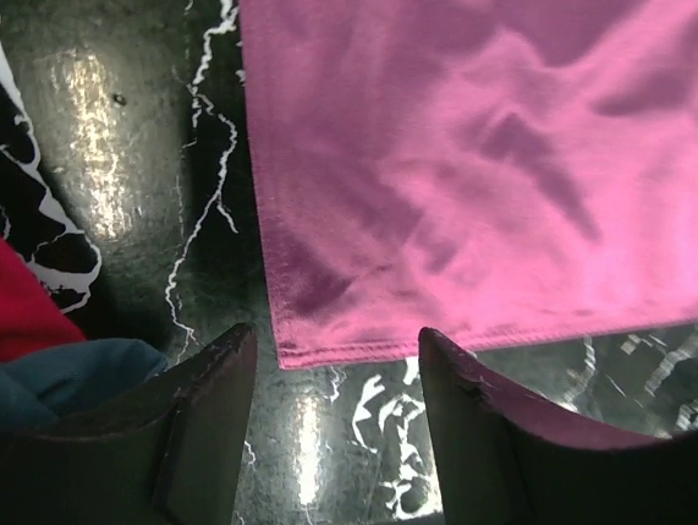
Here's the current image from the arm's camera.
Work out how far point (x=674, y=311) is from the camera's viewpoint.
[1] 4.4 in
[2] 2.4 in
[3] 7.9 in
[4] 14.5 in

[3] 7.9 in

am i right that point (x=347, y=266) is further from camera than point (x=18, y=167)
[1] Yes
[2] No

[1] Yes

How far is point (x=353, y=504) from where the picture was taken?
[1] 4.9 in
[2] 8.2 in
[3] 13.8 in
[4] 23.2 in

[2] 8.2 in

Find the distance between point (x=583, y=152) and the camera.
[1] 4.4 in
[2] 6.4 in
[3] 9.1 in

[2] 6.4 in

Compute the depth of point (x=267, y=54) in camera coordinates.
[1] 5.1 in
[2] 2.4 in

[1] 5.1 in

